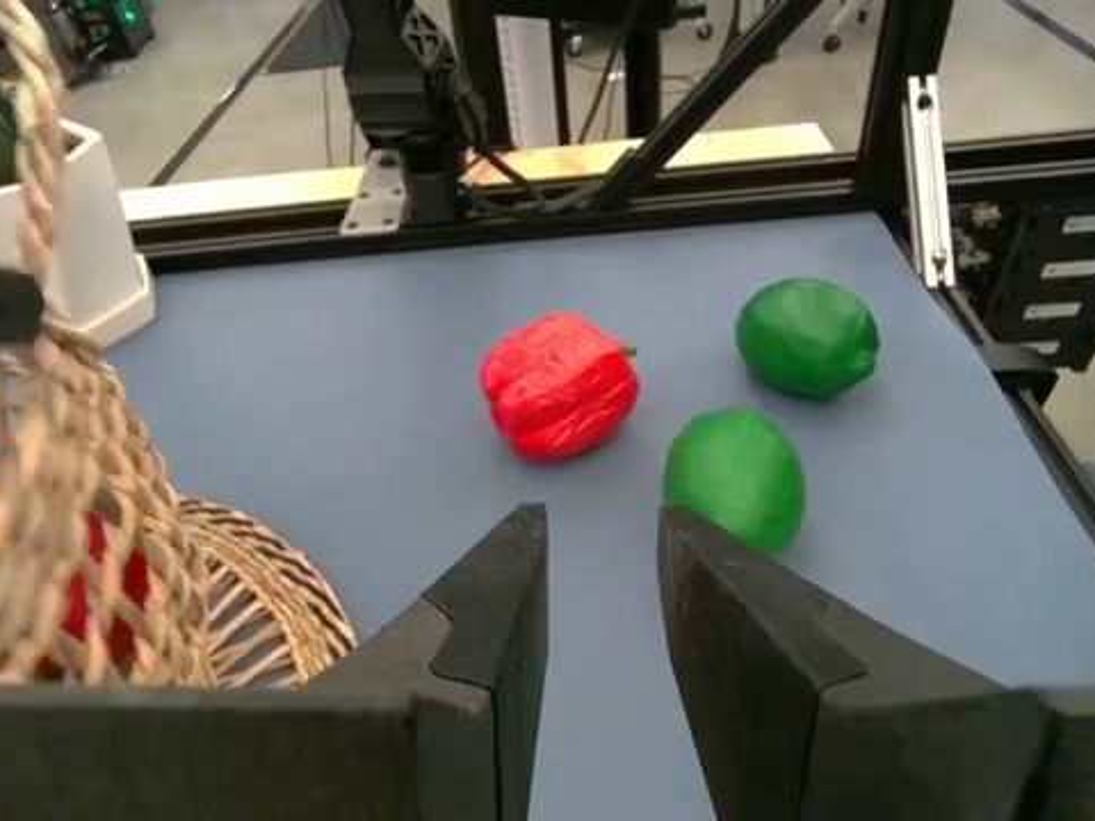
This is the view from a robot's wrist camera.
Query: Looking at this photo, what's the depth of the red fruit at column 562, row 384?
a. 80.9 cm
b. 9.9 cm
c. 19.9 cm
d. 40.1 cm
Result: d
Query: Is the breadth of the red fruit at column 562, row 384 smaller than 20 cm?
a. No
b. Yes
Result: b
